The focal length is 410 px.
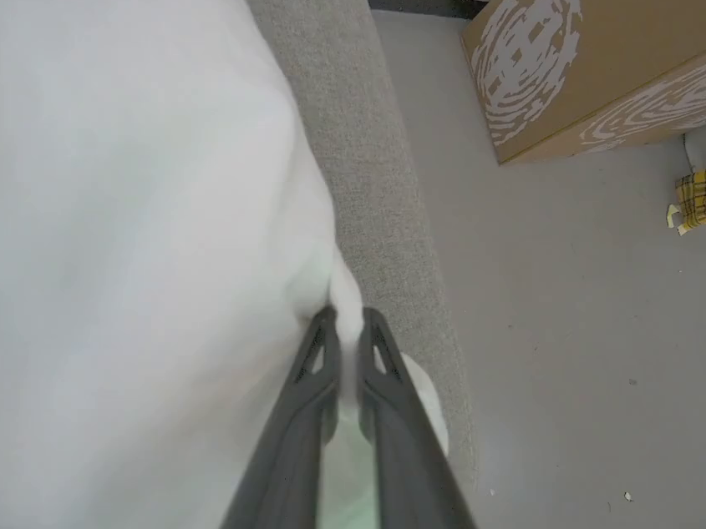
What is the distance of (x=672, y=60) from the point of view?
1.434 feet

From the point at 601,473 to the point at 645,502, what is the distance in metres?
0.111

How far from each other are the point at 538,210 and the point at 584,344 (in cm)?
23.0

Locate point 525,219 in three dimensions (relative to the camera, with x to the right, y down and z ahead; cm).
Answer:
(28.1, -7.2, 66.6)

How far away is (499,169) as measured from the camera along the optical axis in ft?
2.197

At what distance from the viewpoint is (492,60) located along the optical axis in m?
0.649

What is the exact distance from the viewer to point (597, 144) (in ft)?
2.278

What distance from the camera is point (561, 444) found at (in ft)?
1.997

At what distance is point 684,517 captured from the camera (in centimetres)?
67.5

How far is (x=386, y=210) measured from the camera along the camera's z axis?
182 millimetres

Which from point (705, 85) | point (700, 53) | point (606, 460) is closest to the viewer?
point (700, 53)

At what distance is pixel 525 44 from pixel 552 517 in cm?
68.7

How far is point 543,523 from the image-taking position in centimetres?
57.1

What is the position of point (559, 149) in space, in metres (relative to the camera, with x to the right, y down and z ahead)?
(0.331, -0.184, 0.655)

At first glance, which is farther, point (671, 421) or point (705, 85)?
point (671, 421)

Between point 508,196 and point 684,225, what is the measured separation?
430 millimetres

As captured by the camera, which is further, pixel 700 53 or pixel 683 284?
pixel 683 284

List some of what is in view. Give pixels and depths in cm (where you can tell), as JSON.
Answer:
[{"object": "grey floor", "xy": [611, 301], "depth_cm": 70.5}, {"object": "cardboard box", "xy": [652, 44], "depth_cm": 45.0}, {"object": "garment", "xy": [50, 244]}]
